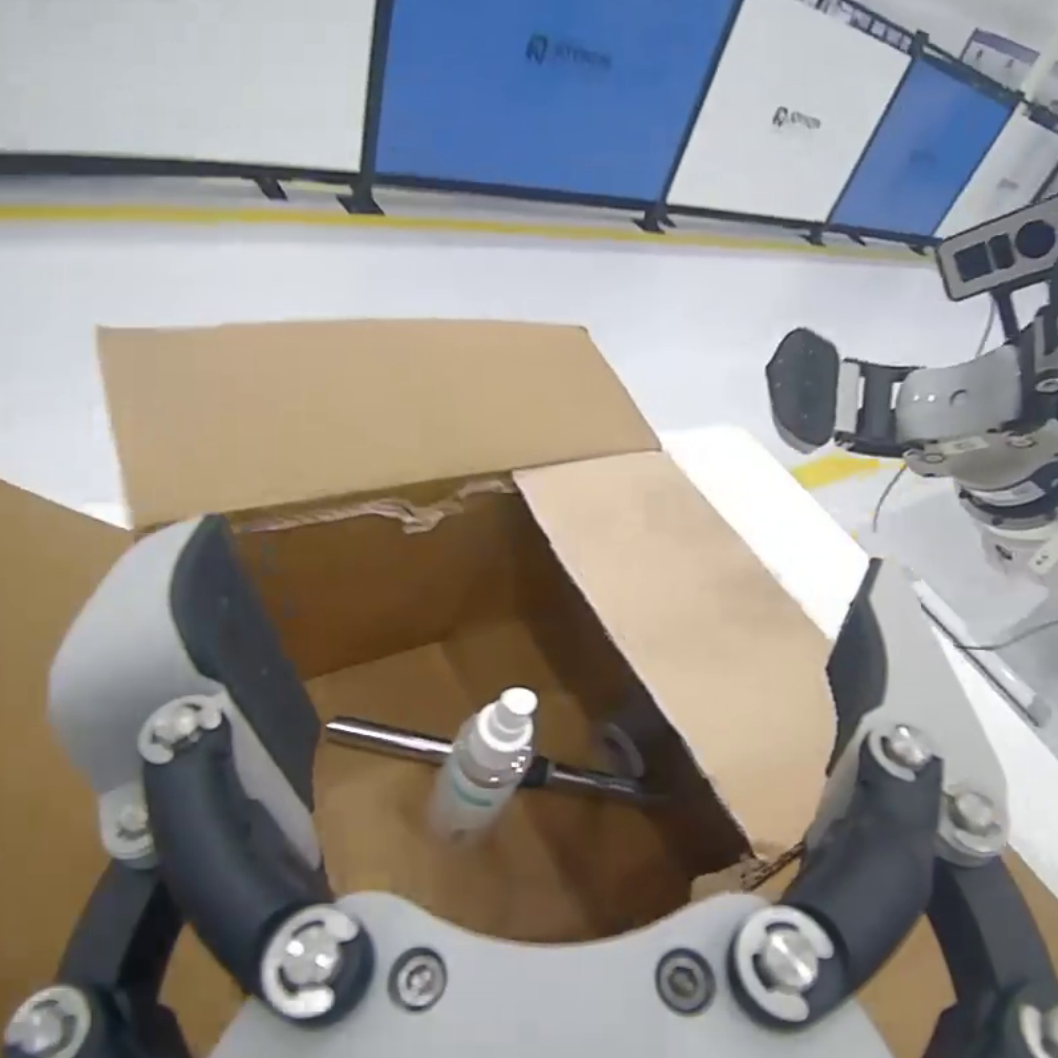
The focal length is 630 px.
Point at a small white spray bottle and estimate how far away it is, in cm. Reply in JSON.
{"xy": [485, 766], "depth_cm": 29.9}
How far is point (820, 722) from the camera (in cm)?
30.9
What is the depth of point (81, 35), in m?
1.572
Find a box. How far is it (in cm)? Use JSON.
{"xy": [352, 418], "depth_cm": 34.1}
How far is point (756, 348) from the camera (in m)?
2.484
